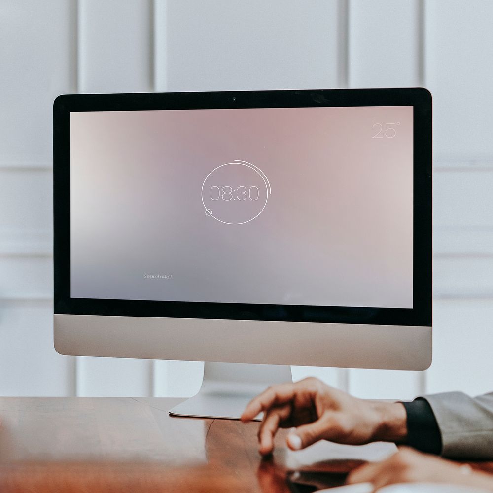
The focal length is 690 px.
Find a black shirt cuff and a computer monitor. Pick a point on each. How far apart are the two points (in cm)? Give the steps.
Black shirt cuff: pixel (422, 427), depth ≈ 96.7 cm
Computer monitor: pixel (246, 233), depth ≈ 112.7 cm
Difference across the image ≈ 37.0 cm
Depth difference = 112.7 - 96.7 = 16.0 cm
Distance = sqrt(difference across the image^2 + depth difference^2) = sqrt(37.0^2 + 16.0^2) = 40.3 cm
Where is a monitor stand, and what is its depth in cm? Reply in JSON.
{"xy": [230, 389], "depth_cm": 117.7}
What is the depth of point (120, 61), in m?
1.55
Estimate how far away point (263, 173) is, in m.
1.12
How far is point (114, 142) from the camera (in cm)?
116.1
